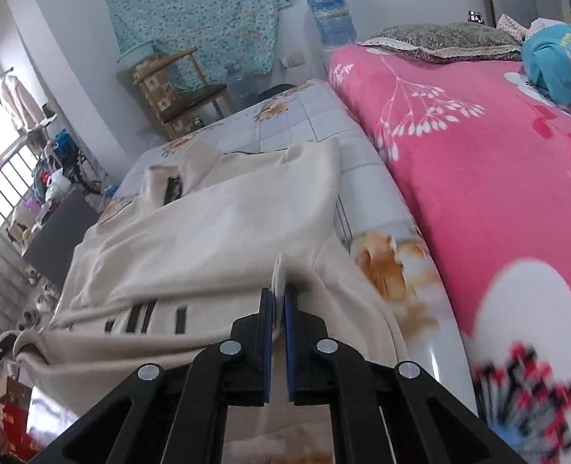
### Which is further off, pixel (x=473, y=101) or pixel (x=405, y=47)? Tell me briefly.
Pixel (x=405, y=47), I'd say.

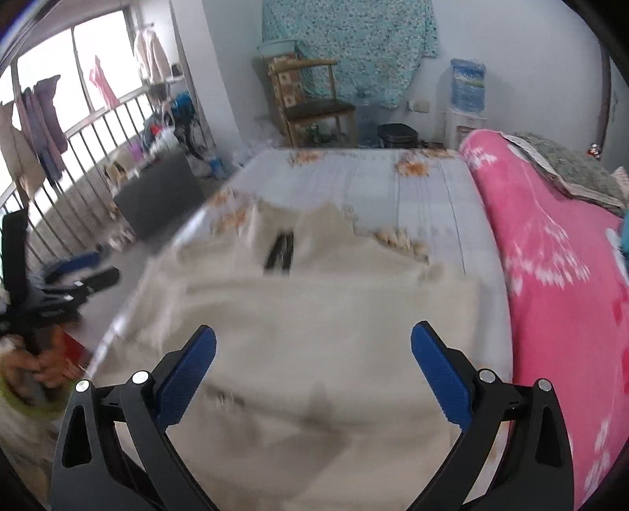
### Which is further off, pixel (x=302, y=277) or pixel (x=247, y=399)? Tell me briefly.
Pixel (x=302, y=277), I'd say.

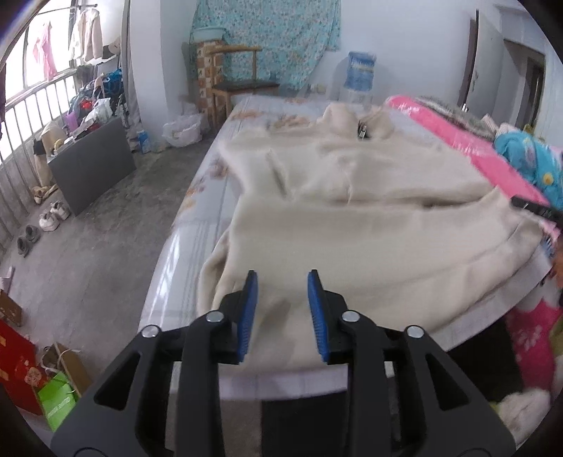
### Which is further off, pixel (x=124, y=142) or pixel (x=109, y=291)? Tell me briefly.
Pixel (x=124, y=142), I'd say.

